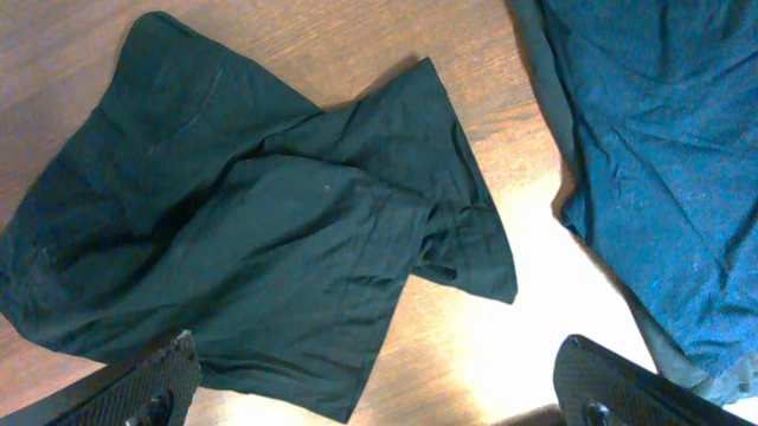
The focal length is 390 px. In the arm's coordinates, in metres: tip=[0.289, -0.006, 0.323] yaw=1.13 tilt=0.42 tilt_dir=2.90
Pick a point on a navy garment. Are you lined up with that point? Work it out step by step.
Navy garment: at (232, 214)
Where the gripper would land: (402, 239)
Gap right in the picture ≈ -0.168 m
Gap up in the picture ≈ 0.025 m
Picture right, in the arm's axes = (cos(yaw), sin(yaw)) = (cos(1.13), sin(1.13)) = (0.427, 0.904)
Picture up, in the arm's axes = (-sin(yaw), cos(yaw)) = (-0.904, 0.427)
Move = gap right · picture right + gap up · picture up = -0.168 · (0.427, 0.904) + 0.025 · (-0.904, 0.427) = (-0.094, -0.141) m
Goal = tip + move = (0.289, -0.006) + (-0.094, -0.141) = (0.195, -0.147) m
Distance to move = √((-0.094)² + (-0.141)²) = 0.169 m
Lined up (within 0.02 m)? 0.169 ≥ 0.02, so no
